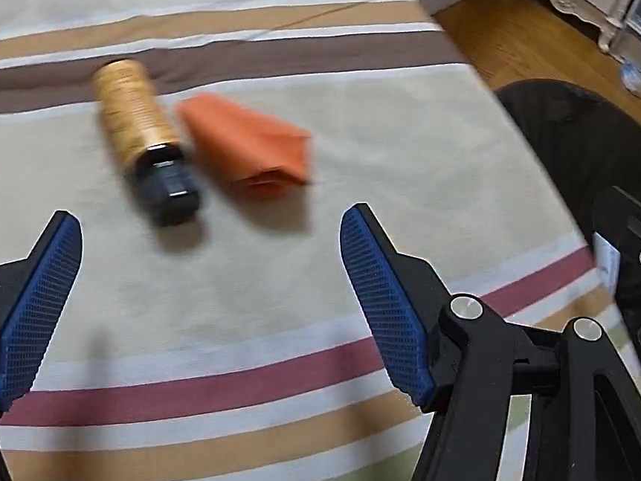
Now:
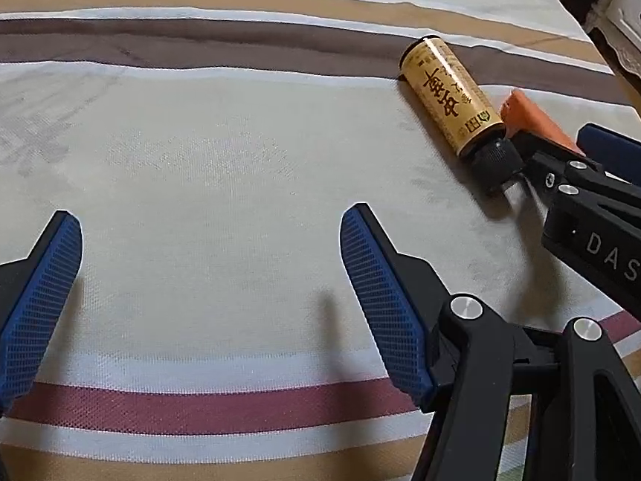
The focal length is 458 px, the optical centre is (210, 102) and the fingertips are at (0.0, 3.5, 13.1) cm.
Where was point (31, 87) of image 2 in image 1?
out of view
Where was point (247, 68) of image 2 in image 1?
out of view
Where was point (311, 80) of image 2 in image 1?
[3, 121]
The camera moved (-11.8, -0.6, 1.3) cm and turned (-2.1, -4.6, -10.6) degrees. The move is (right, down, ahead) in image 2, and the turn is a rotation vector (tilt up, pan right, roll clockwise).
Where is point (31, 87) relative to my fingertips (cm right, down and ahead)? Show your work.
Same point in image 1: out of view, so can't triangulate
Depth by eye ≈ 17.1 cm
Right of the camera ≈ -7.1 cm
Down from the camera ≈ -0.6 cm
Offset = (right, down, depth) - fingertips = (-7.1, -0.6, 17.1) - (0.0, 3.5, 13.1) = (-7.1, -4.1, 4.0) cm
Between the fingers? no
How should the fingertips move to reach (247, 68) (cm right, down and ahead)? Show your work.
Same point in image 1: out of view, so can't triangulate
Depth by eye ≈ 18.7 cm
Right of the camera = (x - centre x) · depth / focal length = (247 - 210) · 18.7 / 458 = 1.5 cm
Down from the camera = (y - centre y) · depth / focal length = (68 - 102) · 18.7 / 458 = -1.4 cm
Offset = (right, down, depth) - fingertips = (1.5, -1.4, 18.7) - (0.0, 3.5, 13.1) = (1.5, -4.9, 5.6) cm
Between the fingers? no
